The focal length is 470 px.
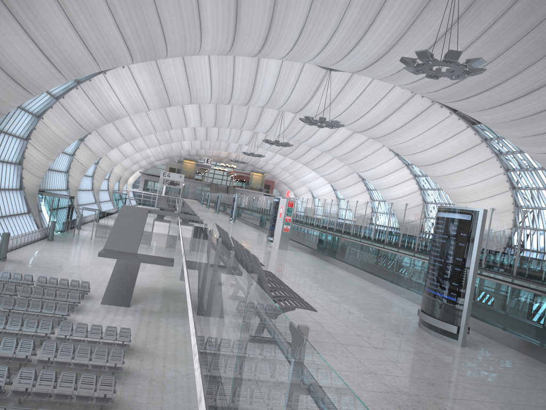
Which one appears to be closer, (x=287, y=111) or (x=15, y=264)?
(x=15, y=264)

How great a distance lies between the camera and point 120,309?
79.1 feet

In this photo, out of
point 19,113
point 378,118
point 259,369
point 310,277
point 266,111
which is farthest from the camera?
point 266,111

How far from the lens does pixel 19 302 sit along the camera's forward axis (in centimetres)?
1985

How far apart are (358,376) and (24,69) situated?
2663 centimetres

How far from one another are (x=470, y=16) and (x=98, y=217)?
127 feet

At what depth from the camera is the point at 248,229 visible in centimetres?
2656

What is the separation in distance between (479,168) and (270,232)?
37.3 meters

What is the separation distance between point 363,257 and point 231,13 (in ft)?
60.4

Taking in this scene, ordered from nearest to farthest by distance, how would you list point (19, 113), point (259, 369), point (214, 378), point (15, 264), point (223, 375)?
1. point (259, 369)
2. point (223, 375)
3. point (214, 378)
4. point (15, 264)
5. point (19, 113)

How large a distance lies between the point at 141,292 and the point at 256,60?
22.7m

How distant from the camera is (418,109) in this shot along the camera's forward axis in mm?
45004

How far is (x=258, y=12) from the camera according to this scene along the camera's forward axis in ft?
85.2

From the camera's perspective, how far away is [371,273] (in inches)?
473

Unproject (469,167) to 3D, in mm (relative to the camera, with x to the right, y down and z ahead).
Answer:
(20464, -3860, 49247)

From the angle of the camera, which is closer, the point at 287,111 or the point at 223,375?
the point at 223,375

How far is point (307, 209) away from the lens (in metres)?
24.2

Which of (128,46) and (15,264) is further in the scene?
(15,264)

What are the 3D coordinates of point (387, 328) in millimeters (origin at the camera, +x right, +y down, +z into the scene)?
(1639, 1761, 6777)

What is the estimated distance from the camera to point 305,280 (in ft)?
33.3

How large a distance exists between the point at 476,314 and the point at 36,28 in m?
24.2

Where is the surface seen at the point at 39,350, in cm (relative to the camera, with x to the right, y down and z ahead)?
(-834, 518, 1687)

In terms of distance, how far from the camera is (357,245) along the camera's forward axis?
1323 centimetres
